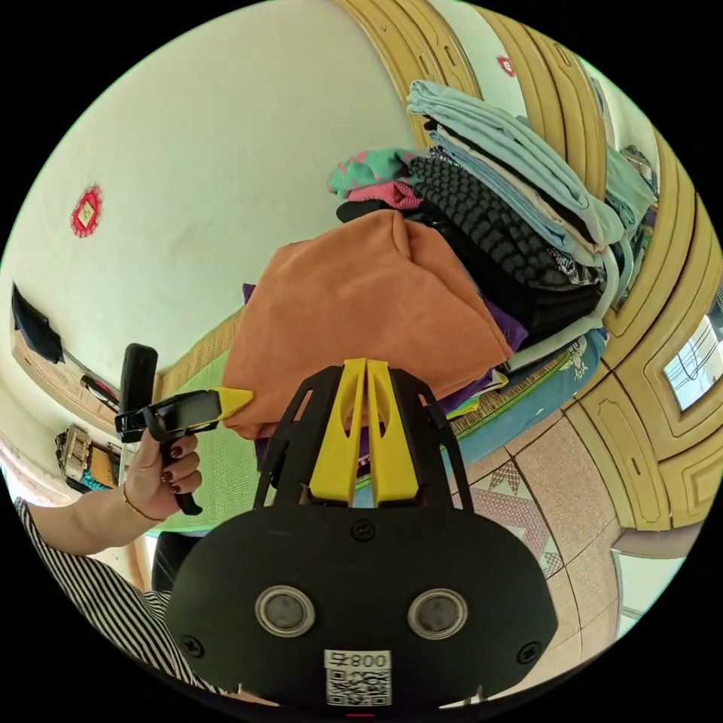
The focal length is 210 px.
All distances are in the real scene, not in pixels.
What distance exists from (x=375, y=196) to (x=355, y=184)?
9.1 centimetres

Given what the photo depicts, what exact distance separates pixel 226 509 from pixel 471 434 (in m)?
0.664

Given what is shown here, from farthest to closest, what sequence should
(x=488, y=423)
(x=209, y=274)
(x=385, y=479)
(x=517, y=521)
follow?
(x=209, y=274) > (x=517, y=521) > (x=488, y=423) > (x=385, y=479)

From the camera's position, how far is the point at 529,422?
0.393 metres

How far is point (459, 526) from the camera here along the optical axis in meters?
0.044

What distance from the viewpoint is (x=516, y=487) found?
25.82 inches

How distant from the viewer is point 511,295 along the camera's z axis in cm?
27.1

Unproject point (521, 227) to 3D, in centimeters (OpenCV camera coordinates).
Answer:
(23.2, -20.3, 21.9)

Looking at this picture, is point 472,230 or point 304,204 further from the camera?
point 304,204

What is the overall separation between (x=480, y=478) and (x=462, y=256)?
836 millimetres

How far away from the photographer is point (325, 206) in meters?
0.780

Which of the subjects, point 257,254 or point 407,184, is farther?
point 257,254

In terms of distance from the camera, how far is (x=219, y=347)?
0.888 meters

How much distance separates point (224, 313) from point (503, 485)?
5.184 feet

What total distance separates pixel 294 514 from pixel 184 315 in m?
1.299

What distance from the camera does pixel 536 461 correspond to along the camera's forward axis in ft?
2.196

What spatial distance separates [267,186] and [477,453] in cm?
115.6

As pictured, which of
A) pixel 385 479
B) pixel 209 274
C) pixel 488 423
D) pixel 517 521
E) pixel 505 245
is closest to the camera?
pixel 385 479

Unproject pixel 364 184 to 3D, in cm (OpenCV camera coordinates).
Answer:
(-0.1, -54.0, 49.2)

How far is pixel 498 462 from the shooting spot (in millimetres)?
738

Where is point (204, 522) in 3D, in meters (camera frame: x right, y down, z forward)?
(-0.497, 0.485, 0.429)

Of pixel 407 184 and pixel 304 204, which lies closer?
pixel 407 184

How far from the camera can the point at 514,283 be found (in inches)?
10.36
